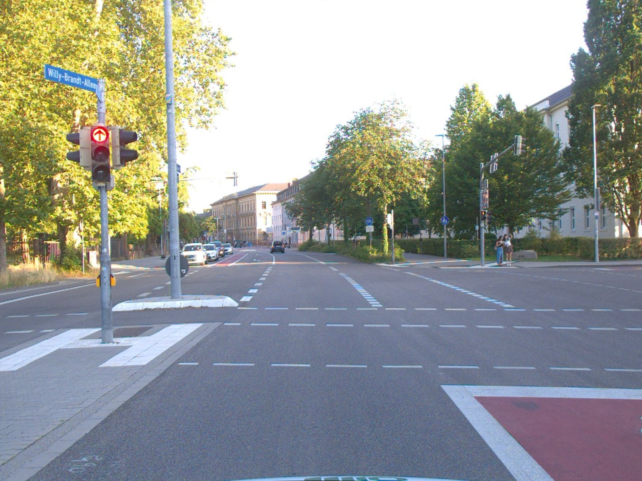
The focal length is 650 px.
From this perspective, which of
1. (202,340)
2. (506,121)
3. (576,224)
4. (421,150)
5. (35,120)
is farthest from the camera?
(576,224)

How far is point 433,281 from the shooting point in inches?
938

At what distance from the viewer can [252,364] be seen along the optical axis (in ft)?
26.2

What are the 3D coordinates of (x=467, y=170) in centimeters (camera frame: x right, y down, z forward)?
(1100, -503, 4858)

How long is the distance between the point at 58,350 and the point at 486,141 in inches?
1590

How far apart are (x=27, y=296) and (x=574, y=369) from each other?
18760 millimetres

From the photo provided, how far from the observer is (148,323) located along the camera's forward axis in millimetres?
12608

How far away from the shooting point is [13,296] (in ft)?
71.4

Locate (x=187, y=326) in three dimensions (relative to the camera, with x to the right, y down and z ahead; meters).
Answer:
(-2.42, 1.48, 11.72)

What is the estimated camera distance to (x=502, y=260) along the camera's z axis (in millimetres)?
37068

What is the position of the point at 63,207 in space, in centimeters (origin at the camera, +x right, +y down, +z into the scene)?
(-1450, -177, 3656)

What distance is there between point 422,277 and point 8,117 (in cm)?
1710

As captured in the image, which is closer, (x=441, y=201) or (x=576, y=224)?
(x=441, y=201)

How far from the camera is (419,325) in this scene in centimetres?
1202

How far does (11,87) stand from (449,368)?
2238cm

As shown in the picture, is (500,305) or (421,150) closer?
(500,305)

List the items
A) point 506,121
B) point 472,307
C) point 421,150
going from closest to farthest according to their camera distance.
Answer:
point 472,307
point 421,150
point 506,121

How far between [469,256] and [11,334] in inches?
1438

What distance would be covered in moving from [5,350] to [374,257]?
116ft

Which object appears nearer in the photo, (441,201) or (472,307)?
(472,307)

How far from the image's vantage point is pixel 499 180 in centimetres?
4496

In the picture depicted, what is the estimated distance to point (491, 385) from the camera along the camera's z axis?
696 centimetres

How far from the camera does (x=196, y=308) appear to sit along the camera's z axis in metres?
15.1
